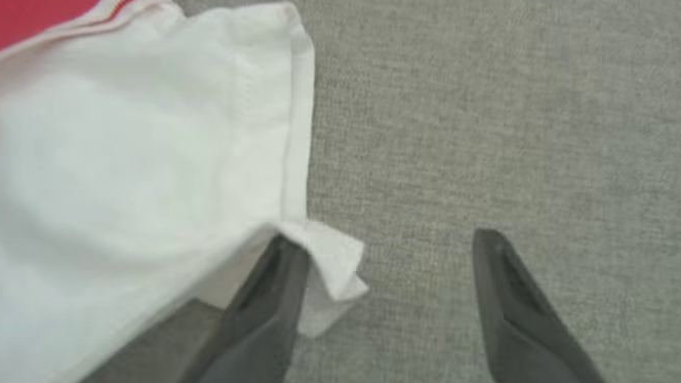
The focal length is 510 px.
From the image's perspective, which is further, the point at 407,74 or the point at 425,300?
the point at 407,74

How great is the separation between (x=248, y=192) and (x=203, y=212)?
1.3cm

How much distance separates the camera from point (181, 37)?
156 mm

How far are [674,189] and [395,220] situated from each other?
82mm

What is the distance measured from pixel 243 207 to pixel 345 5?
0.077 metres

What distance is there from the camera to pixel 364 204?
0.464 feet

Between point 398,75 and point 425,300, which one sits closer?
point 425,300

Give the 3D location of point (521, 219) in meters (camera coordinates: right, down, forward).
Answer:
(0.050, 0.008, 0.138)

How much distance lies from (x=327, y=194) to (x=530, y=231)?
0.189ft

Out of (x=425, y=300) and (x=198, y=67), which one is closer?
(x=425, y=300)

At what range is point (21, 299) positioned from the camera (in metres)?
0.133

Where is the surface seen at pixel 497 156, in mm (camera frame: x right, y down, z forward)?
(46, -10, 145)

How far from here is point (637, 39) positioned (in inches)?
6.34

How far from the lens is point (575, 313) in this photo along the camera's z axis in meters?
0.128

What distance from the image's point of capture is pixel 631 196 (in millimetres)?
140

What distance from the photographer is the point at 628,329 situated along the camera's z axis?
127 mm

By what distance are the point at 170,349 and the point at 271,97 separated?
0.078m

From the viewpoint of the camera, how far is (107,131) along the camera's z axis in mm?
146

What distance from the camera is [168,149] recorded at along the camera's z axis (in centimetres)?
14.7

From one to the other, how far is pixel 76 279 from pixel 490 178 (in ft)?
0.379

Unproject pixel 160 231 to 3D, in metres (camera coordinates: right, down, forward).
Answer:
(-0.048, 0.011, 0.138)
